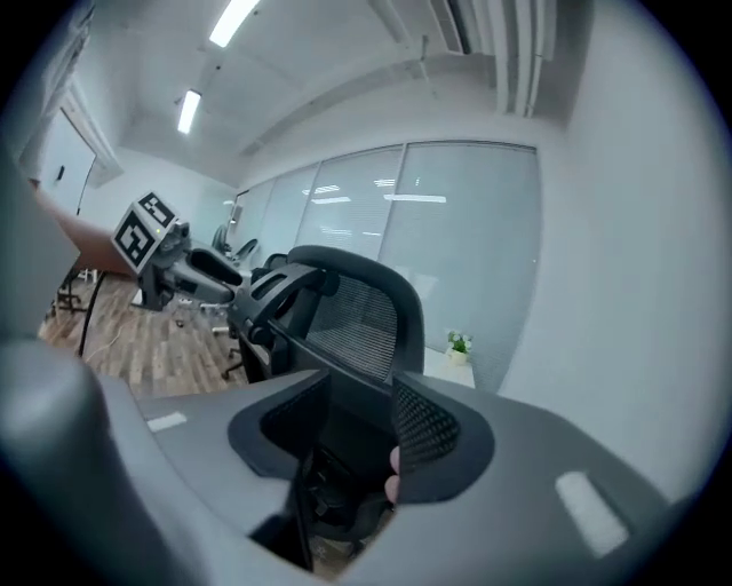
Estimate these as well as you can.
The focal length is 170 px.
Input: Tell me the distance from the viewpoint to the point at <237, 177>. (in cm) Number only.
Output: 320.2
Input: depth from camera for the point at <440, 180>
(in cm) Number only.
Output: 110.4
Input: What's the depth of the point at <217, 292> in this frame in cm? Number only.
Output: 19.6
